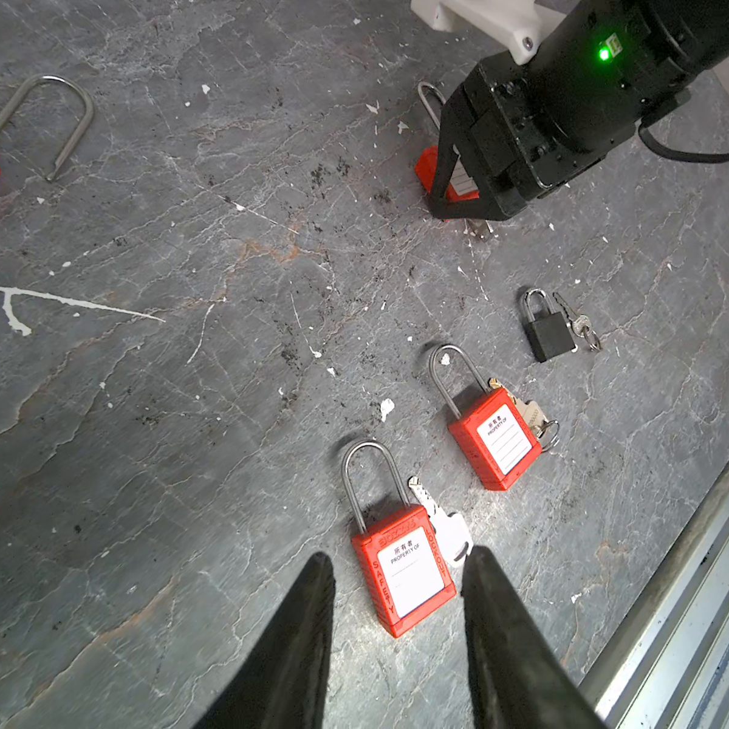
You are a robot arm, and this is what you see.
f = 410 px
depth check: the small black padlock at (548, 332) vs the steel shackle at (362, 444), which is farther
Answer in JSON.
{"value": "small black padlock"}
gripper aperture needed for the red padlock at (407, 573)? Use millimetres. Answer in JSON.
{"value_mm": 41}
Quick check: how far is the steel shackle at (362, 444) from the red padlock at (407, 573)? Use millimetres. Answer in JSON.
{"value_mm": 64}
